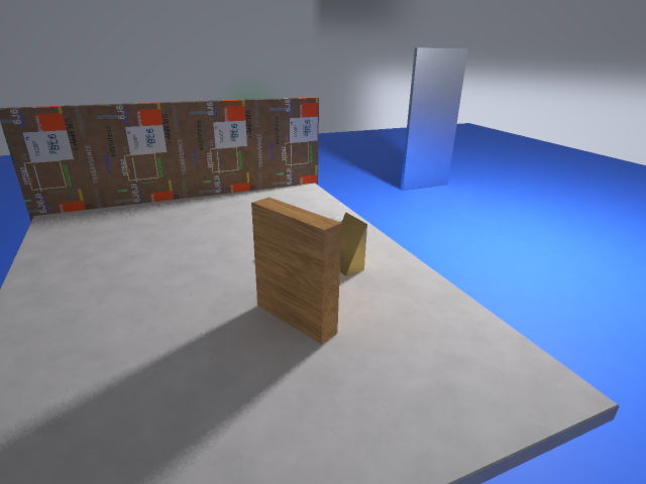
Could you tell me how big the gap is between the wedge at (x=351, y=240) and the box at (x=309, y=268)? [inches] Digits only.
6.3
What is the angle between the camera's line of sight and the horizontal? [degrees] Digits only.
26
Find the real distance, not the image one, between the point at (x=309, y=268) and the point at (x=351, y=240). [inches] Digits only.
10.4
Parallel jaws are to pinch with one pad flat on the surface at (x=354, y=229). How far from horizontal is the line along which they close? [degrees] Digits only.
24
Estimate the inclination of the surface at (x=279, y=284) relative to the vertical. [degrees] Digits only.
0
